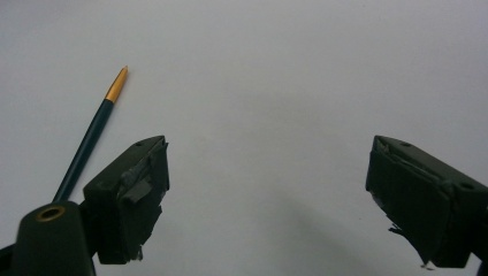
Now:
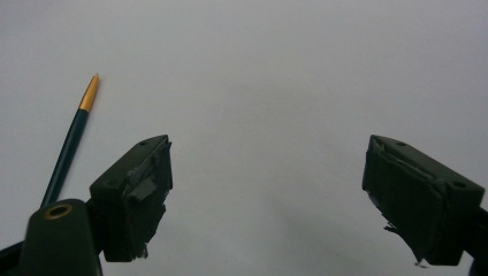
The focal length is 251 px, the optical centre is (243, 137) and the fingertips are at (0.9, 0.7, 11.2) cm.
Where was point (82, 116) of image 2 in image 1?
[107, 106]
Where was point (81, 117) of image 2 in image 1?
[106, 108]
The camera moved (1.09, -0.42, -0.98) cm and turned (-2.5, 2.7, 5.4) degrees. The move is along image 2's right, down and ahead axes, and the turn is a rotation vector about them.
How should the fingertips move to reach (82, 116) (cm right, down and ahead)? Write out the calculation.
In image 1: (107, 106)
Lens distortion: small
Corrected for the turn = (107, 106) rotated by (2.5, -2.7, -5.4) degrees = (88, 108)
Disparity in y = 108 − 116 = -8 px, too small to triangulate
Depth by eye ≈ 18.4 cm
Right of the camera = (x − centre x) × depth / focal length = (82 − 243) × 18.4 / 251 = -11.8 cm
Down from the camera = (y − centre y) × depth / focal length = (116 − 137) × 18.4 / 251 = -1.5 cm
From the fingertips = (right, down, depth) − fingertips = (-11.8, -1.5, 18.4) − (0.9, 0.7, 11.2) = (-12.7, -2.2, 7.2) cm
Between the fingers? no
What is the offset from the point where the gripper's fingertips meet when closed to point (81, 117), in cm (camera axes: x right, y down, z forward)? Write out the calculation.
In image 1: (106, 108)
Lens distortion: small
Corrected for the turn = (106, 108) rotated by (2.5, -2.7, -5.4) degrees = (87, 110)
Disparity in y = 110 − 117 = -7 px, too small to triangulate
Depth by eye ≈ 18.3 cm
Right of the camera ≈ -12.0 cm
Down from the camera ≈ -1.5 cm
From the fingertips = (right, down, depth) − fingertips = (-12.0, -1.5, 18.3) − (0.9, 0.7, 11.2) = (-12.9, -2.2, 7.1) cm
Between the fingers? no
